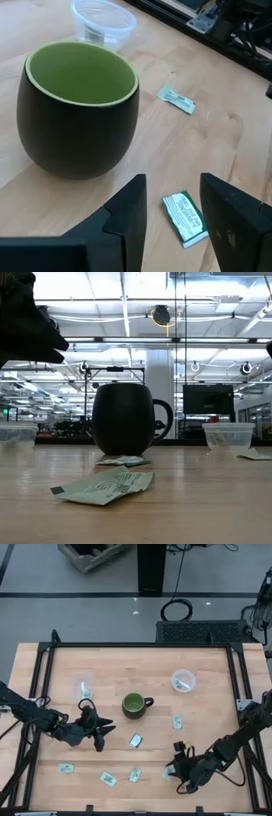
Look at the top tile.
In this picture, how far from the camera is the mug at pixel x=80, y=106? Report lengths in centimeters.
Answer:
16.4
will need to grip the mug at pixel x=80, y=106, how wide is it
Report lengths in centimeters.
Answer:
9.4
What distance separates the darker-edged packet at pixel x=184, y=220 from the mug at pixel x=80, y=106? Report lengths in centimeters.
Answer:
15.6
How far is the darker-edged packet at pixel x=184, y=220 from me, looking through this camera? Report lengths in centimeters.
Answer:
24.7
